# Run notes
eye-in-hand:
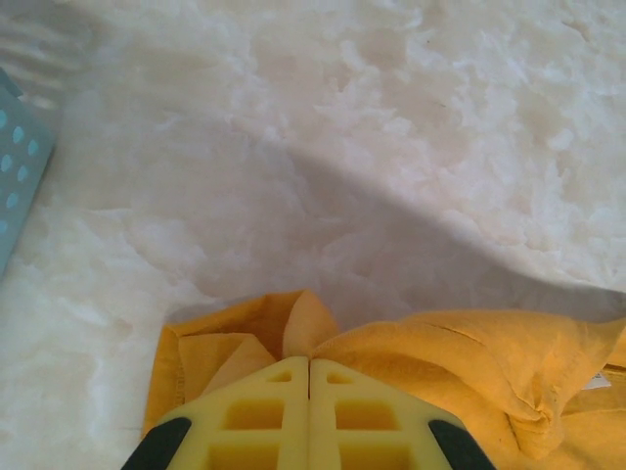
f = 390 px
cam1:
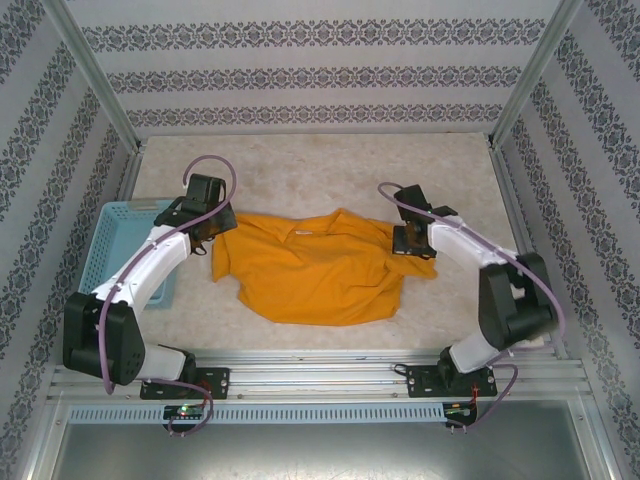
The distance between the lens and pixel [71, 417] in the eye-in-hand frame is 20.0 cm.
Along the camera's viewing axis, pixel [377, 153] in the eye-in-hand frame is 26.1 cm out.
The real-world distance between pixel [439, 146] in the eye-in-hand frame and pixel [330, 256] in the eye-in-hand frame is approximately 11.3 cm.
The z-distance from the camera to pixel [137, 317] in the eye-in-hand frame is 21.4 cm.
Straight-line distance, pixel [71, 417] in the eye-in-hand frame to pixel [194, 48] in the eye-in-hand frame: 22.9 cm.
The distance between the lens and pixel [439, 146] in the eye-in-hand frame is 27.1 cm.
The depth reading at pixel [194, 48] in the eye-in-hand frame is 24.9 cm.
